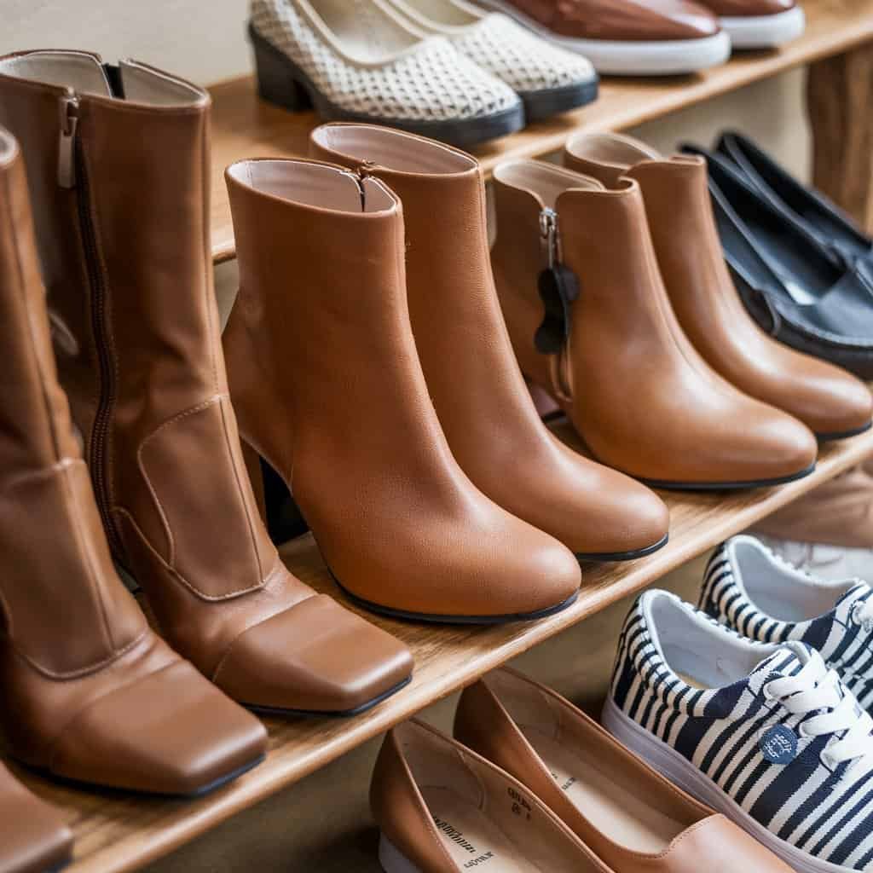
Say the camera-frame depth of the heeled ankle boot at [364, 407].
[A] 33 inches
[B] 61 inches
A
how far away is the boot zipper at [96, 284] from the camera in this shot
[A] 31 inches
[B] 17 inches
A
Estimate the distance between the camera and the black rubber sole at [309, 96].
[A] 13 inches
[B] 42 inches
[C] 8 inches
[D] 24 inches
B
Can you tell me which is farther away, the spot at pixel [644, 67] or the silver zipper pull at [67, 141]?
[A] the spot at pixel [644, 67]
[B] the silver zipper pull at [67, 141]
A
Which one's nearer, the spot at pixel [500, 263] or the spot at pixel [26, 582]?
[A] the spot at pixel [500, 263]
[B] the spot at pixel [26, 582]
B
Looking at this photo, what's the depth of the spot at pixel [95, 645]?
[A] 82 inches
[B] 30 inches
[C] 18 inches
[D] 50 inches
B
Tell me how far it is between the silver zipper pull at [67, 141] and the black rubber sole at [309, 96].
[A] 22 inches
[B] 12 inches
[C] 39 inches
B
